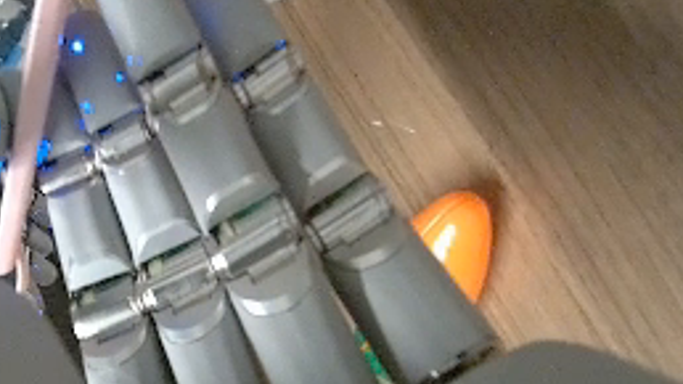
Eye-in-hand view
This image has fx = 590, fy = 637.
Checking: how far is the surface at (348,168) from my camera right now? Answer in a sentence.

The range from the camera to the surface at (348,168) is 4.2 inches.

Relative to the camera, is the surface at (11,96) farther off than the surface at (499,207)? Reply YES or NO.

NO.

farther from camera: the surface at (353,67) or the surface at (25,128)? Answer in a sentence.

Checking the surface at (353,67) against the surface at (25,128), the farther from the camera turns out to be the surface at (353,67).

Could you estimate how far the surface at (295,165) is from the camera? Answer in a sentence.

From the lens, the surface at (295,165) is about 4.2 inches away.

